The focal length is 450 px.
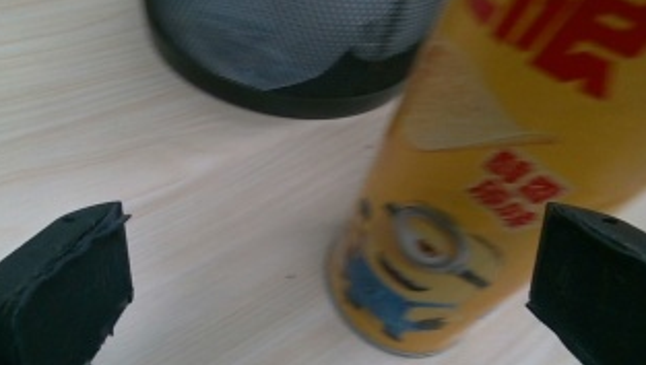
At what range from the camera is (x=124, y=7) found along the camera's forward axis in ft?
0.953

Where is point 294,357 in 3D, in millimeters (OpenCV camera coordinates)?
(-12, 70, 175)

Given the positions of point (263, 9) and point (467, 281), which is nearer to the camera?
point (467, 281)

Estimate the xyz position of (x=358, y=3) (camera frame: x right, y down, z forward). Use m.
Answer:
(0.016, -0.083, 0.211)

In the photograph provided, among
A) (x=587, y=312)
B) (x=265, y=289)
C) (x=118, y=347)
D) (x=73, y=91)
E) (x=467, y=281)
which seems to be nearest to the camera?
(x=587, y=312)

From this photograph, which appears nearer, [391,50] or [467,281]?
[467,281]

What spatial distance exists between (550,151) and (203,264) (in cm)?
14.5

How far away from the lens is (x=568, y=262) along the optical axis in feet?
0.279

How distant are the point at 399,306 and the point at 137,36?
0.229m

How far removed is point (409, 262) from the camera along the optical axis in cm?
14.4

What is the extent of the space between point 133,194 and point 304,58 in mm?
109

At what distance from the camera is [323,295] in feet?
0.637

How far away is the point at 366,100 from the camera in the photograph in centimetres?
26.2

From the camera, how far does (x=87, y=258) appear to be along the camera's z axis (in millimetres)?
73

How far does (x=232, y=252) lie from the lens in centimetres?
20.2

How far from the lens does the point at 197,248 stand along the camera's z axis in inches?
7.84

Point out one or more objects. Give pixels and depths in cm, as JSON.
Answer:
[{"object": "can", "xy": [514, 108], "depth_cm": 10.1}]

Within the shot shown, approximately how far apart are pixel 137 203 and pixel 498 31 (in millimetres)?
170
